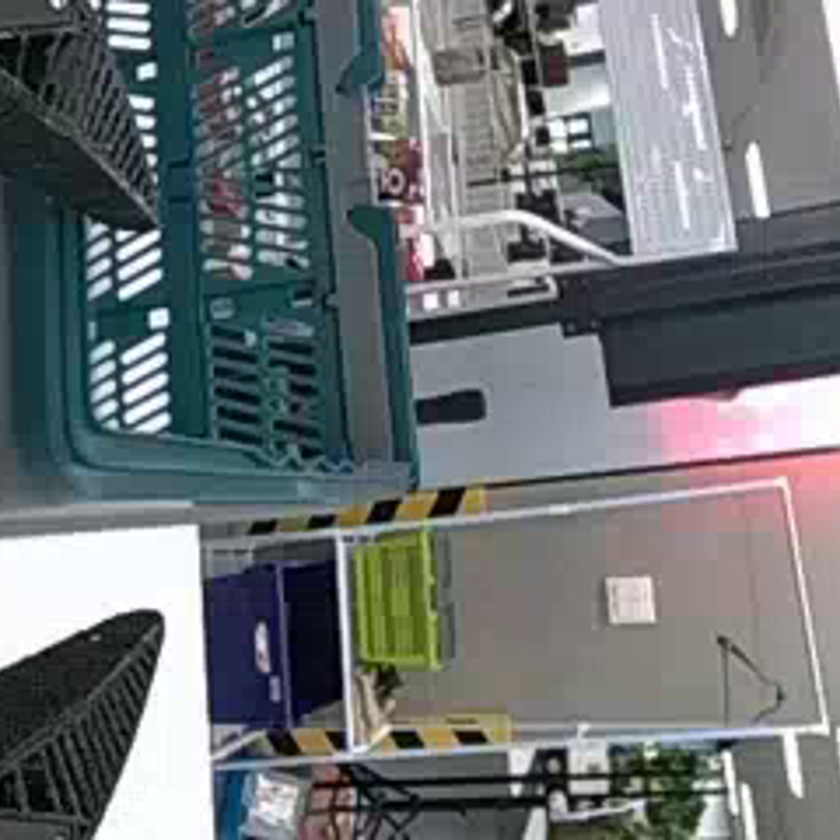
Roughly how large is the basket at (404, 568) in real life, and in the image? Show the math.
Actual size ≈ 31.8 cm
Edges: (404, 537), (404, 666)
Apparent size = 666 - 537 = 129 px
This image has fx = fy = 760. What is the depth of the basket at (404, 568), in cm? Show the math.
Distance = focal length · actual size / apparent size = 760 · 31.8 / 129 = 187.3 cm
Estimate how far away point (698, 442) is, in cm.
215.5
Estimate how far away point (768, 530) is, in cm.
205.1
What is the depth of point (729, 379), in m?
1.497
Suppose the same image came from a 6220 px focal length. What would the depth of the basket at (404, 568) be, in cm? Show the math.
Distance = focal length · actual size / apparent size = 6220 · 31.8 / 129 = 1533.3 cm
